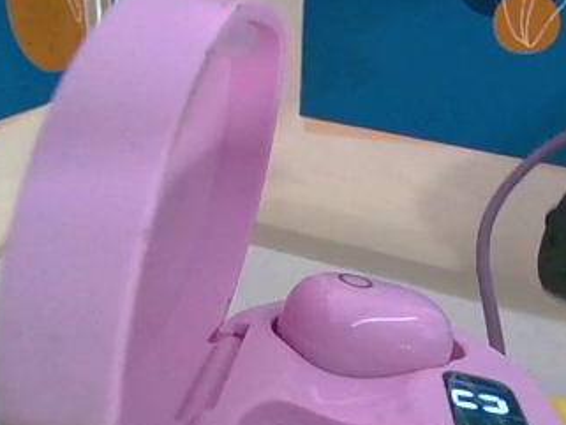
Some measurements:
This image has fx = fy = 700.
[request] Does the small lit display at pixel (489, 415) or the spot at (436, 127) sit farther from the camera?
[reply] The spot at (436, 127).
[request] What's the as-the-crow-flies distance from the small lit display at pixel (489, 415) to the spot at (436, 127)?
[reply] ~648 millimetres.
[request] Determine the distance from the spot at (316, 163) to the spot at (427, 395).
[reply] ~709 millimetres.
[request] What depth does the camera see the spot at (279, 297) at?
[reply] ~668 millimetres.
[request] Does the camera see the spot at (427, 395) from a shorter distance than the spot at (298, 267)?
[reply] Yes.
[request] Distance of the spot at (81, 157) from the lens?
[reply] ~49 millimetres.
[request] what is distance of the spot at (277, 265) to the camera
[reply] ~724 millimetres.
